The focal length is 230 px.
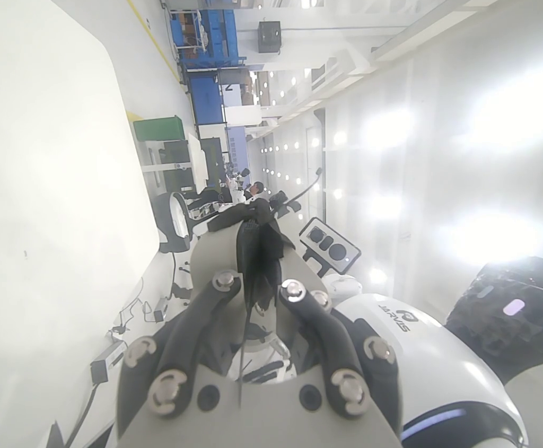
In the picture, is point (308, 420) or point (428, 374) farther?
point (428, 374)

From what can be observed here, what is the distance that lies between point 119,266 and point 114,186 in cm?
19.8

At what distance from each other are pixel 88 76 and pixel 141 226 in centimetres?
38.8

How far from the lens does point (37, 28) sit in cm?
40.0

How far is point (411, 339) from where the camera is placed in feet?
1.271

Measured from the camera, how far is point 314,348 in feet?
0.249

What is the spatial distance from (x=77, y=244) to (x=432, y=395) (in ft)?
2.000

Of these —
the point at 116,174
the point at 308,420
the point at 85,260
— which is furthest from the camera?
the point at 116,174

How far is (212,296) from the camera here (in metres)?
0.089

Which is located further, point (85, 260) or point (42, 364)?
point (85, 260)

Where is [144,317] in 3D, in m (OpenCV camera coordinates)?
(-1.175, 0.863, 2.123)

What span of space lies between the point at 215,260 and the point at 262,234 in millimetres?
27

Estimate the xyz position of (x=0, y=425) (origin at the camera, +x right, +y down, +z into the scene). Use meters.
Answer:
(-0.291, 0.216, 0.239)

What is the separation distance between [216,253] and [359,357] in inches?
2.84

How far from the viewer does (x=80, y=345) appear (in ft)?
1.233

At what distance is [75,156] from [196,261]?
49.5 centimetres

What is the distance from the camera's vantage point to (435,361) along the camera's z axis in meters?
0.362

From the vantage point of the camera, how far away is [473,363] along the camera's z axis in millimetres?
380

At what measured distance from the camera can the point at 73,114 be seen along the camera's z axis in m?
0.458

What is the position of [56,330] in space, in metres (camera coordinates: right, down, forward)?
(-0.316, 0.156, 0.334)

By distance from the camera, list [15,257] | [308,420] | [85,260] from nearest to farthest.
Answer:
1. [308,420]
2. [15,257]
3. [85,260]

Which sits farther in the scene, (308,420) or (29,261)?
(29,261)

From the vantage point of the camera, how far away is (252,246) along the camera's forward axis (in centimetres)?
11.9
